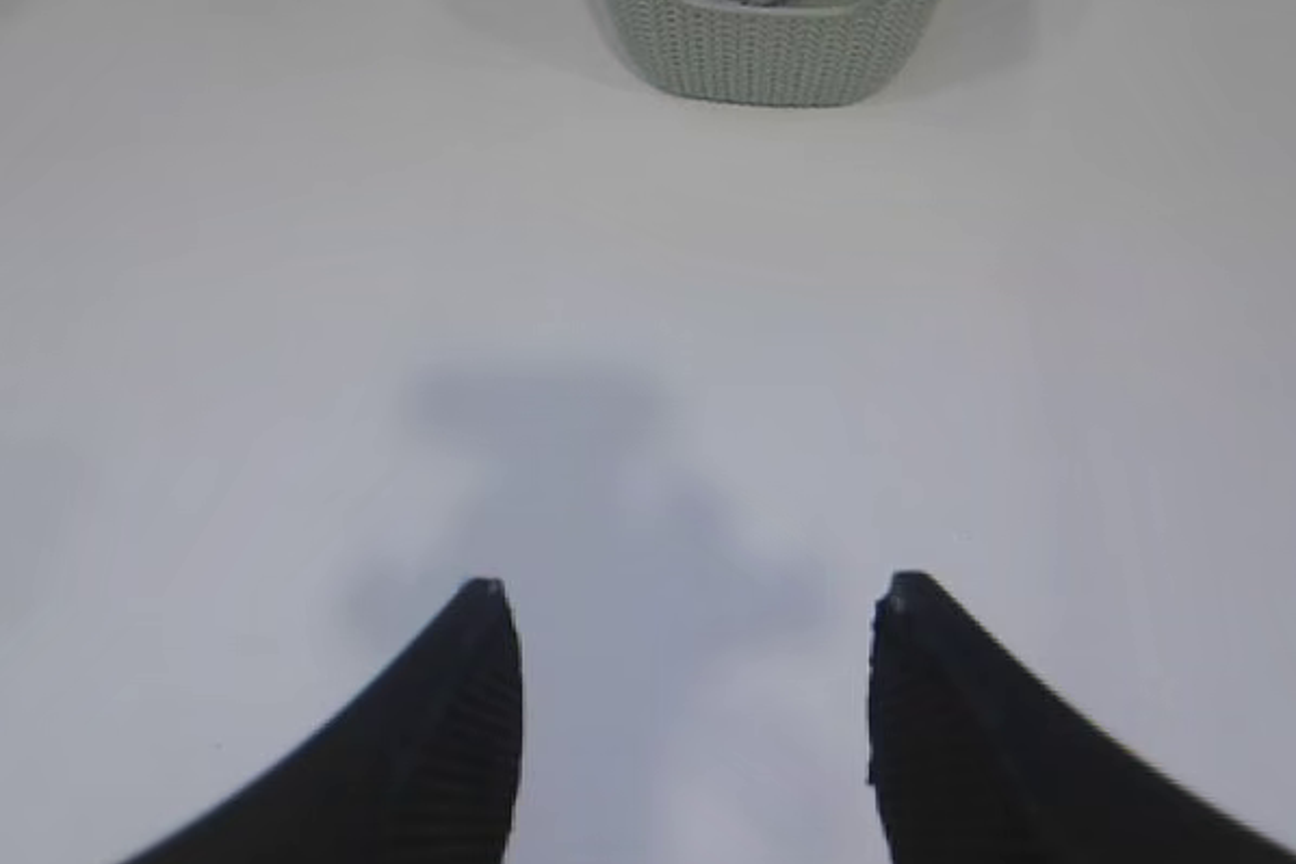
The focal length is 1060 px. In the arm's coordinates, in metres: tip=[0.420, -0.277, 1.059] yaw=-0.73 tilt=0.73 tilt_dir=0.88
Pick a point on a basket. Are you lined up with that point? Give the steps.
Basket: pixel (820, 50)
Going straight down, the gripper lands at: (706, 681)
Error right in the image: about 0.050 m
Error up in the image: about 0.245 m
Image right, in the arm's axes = (cos(yaw), sin(yaw)) = (cos(-0.73), sin(-0.73)) = (0.745, -0.667)
Image up, in the arm's axes = (-sin(yaw), cos(yaw)) = (0.667, 0.745)
Move = error right * image right + error up * image up = 0.050 * (0.745, -0.667) + 0.245 * (0.667, 0.745) = (0.201, 0.149) m
Goal = tip + move = (0.420, -0.277) + (0.201, 0.149) = (0.621, -0.128) m
Length of the move = sqrt(0.201^2 + 0.149^2) = 0.250 m
Lined up (within 0.02 m)? 0.250 >= 0.02, so no
